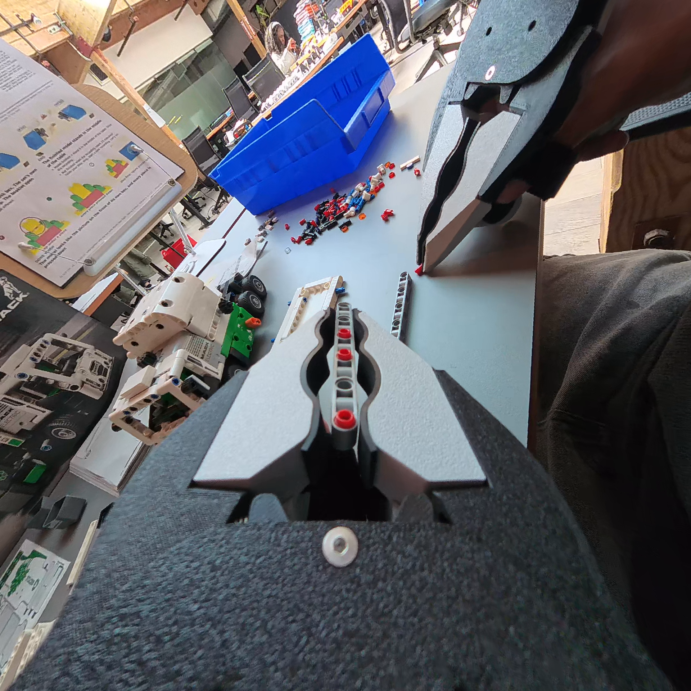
How far from the camera would you say the point at [420, 63] is?
Options: 253.1 in | 530.7 in | 1113.0 in | 120.7 in

120.7 in

Could you work out the distance between the point at [281, 280] and the point at [136, 270]?
Options: 74.5 in | 141.5 in

141.5 in

Compared with the point at [650, 57], is the point at [236, 315] closer to the camera?
Options: Yes | No

No

Could you estimate how far the point at [63, 43] is from the camera?
Options: 185.9 in | 310.1 in

185.9 in

Can you see whether the point at [375, 430] or the point at [281, 280] is farther from the camera?
Options: the point at [281, 280] | the point at [375, 430]

the point at [281, 280]

